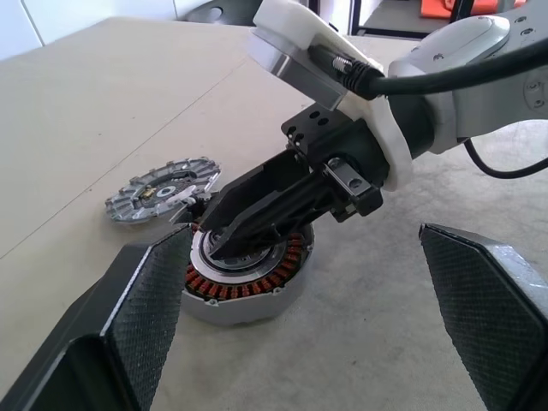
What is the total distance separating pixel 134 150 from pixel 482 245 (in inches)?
12.58

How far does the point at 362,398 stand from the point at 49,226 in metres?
0.246

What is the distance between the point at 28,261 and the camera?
22.8 cm

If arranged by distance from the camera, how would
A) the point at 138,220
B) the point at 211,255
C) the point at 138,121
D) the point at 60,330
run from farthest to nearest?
the point at 138,121 > the point at 138,220 > the point at 211,255 > the point at 60,330

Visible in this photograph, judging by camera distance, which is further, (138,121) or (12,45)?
(12,45)

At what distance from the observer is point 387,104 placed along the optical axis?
158 millimetres

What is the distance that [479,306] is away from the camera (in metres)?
0.074

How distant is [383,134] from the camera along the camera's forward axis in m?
0.161

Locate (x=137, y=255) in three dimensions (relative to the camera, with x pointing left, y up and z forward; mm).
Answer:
(30, -11, 73)

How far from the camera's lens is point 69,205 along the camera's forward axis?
271 mm

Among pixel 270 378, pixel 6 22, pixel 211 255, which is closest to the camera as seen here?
pixel 270 378

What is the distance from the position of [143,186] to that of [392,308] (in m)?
0.209

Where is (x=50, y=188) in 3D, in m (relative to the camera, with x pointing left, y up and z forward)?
(0.194, 0.016, 0.288)

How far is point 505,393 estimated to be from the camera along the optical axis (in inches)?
2.57

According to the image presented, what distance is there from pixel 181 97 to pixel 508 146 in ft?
1.169

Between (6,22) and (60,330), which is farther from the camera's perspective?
(6,22)

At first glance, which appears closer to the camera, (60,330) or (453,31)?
(60,330)

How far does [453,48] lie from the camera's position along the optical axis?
17.2 cm

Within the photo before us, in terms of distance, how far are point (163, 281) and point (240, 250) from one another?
108 millimetres

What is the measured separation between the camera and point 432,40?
0.600 ft

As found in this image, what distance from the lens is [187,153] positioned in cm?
31.9

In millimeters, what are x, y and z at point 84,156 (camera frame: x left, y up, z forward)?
(185, 50, 324)

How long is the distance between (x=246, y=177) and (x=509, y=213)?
0.634 feet
